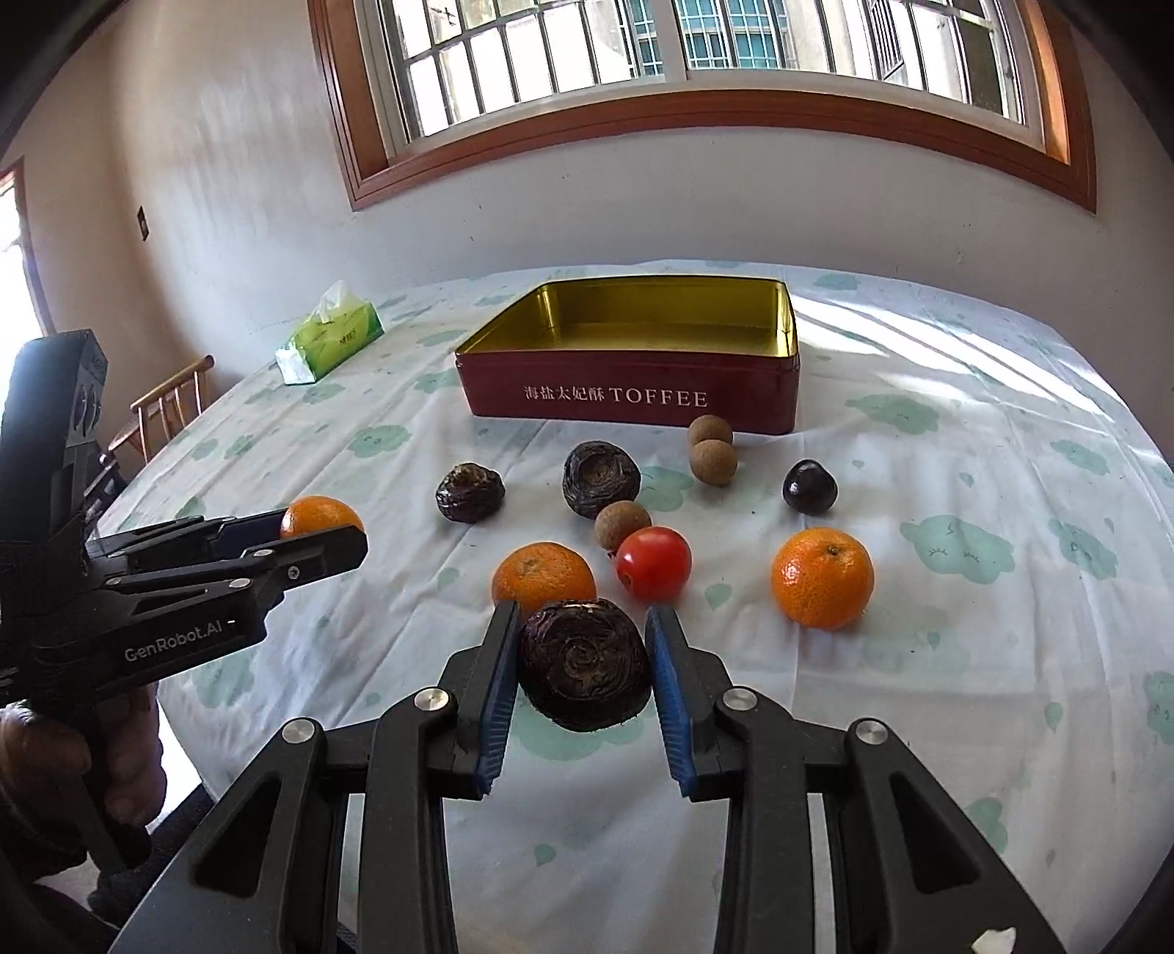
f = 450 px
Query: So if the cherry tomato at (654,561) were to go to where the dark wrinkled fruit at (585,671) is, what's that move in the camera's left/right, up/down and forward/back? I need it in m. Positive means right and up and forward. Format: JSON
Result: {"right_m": -0.027, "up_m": -0.016, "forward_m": -0.073}
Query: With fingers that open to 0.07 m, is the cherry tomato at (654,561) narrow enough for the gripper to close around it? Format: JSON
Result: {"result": true}
